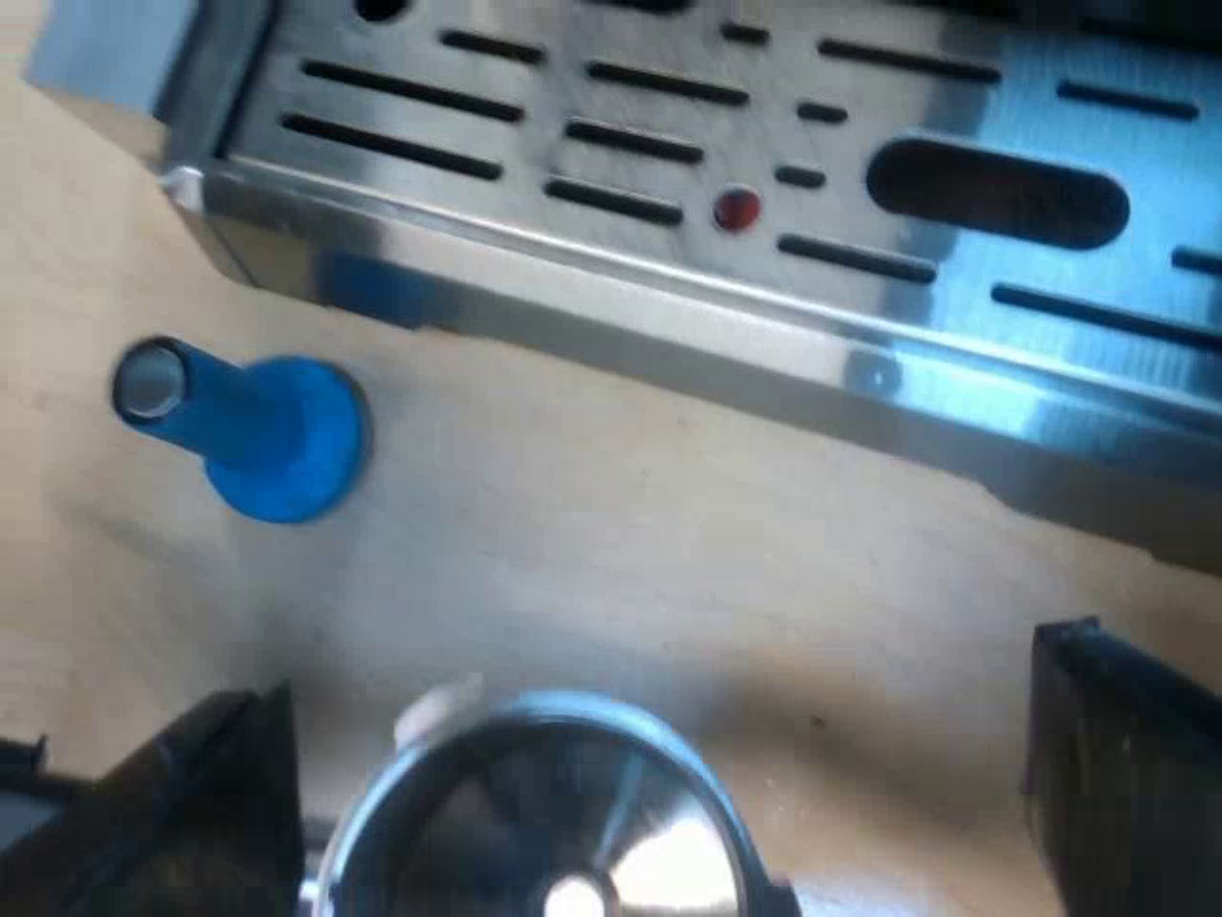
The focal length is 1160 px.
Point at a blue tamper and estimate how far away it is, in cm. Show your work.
Pixel: (277, 428)
Opposite edges: (121, 415), (363, 451)
Size in pixels = √((363 − 121)² + (451 − 415)²) = 245 px
Real size ≈ 7.0 cm
Depth = focal length × real size / size in pixels = 1160 × 7.0 / 245 = 33.1 cm
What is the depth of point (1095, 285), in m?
0.248
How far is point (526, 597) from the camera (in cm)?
33.1
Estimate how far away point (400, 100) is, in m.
0.306
